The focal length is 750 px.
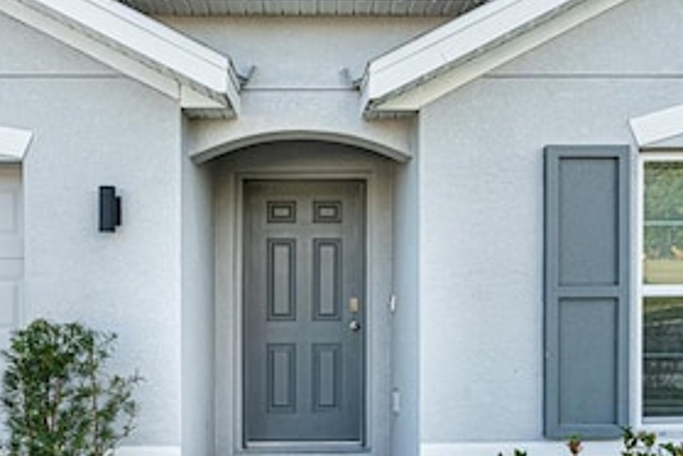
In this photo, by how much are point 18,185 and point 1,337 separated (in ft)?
3.68

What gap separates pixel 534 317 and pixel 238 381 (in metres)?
2.93

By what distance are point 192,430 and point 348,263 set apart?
2209mm

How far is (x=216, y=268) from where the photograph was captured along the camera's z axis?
6.81 meters

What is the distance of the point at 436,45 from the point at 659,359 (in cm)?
279

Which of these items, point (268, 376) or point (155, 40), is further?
point (268, 376)

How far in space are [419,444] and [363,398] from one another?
1.75m

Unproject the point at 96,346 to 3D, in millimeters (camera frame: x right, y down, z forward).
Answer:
(-1678, 803, 5060)

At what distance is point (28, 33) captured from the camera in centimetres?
492

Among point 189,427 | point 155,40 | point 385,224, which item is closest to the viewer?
point 155,40

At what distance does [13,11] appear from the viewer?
4.88m

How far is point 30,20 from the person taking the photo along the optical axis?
193 inches

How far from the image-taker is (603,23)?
5283 mm

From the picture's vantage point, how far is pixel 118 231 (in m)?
5.07

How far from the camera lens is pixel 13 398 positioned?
474cm

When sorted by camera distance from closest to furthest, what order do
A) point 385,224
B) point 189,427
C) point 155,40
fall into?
point 155,40 < point 189,427 < point 385,224

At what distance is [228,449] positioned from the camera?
701 cm

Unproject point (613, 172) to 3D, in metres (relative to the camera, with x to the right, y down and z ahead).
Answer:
(1.87, -0.39, 5.29)

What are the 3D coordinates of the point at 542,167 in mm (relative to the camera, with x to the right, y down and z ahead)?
(1394, -430, 5302)

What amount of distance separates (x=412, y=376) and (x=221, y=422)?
2231 mm

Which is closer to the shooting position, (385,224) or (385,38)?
(385,38)

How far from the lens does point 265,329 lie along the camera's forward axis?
7.12 m
